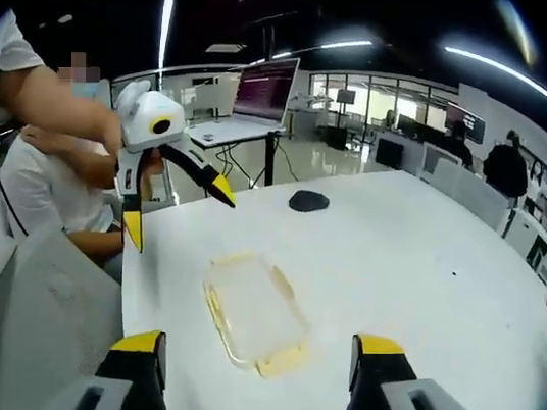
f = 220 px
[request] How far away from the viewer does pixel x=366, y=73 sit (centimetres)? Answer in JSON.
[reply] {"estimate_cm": 410.1}
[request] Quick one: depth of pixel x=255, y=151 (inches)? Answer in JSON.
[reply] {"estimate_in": 144.3}
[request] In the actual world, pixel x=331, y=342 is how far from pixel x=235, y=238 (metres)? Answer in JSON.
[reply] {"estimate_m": 0.255}
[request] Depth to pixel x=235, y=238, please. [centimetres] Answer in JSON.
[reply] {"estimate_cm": 40.0}
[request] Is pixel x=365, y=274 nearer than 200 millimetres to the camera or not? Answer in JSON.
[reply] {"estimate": false}
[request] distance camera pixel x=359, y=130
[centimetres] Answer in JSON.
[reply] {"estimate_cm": 461.0}
